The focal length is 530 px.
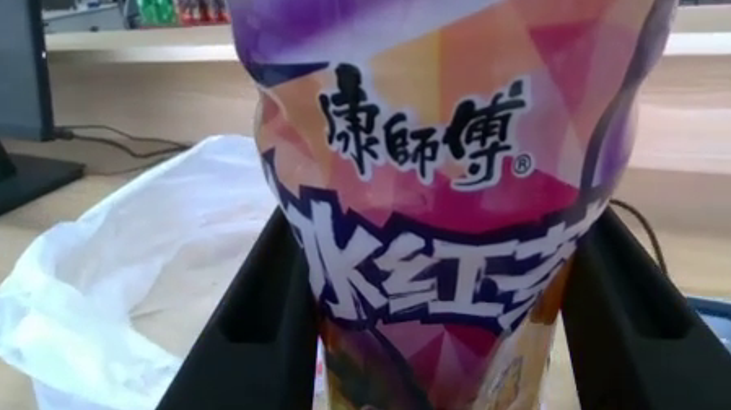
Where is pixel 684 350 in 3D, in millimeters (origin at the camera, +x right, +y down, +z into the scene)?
(46, 21, 74)

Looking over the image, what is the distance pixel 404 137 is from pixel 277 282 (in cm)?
4.2

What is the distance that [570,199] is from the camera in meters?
0.074

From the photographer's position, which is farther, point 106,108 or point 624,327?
point 106,108

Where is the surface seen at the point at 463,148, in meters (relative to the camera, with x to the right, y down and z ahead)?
(0.012, -0.007, 0.066)

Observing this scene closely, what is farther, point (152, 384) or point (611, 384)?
point (152, 384)

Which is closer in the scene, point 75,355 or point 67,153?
point 75,355

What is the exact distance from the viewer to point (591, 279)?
0.091 metres

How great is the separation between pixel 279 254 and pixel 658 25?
0.070m

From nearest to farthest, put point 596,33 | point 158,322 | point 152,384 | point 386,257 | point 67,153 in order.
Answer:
point 596,33
point 386,257
point 152,384
point 158,322
point 67,153

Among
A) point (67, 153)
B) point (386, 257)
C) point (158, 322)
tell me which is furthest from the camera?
point (67, 153)

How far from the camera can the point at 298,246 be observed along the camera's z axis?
0.100 metres

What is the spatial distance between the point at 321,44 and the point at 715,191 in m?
0.603

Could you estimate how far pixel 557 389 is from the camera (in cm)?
33.7

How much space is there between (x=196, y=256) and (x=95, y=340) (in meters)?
0.184

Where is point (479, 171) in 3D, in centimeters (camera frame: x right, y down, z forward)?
(1.5, -0.4, 6.8)

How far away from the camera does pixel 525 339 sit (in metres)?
0.093

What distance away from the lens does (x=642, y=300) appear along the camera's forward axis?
3.38 inches

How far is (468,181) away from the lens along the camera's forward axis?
6.9cm

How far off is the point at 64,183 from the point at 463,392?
31.03 inches

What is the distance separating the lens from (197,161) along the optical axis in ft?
1.628

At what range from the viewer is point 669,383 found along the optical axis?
0.069 metres
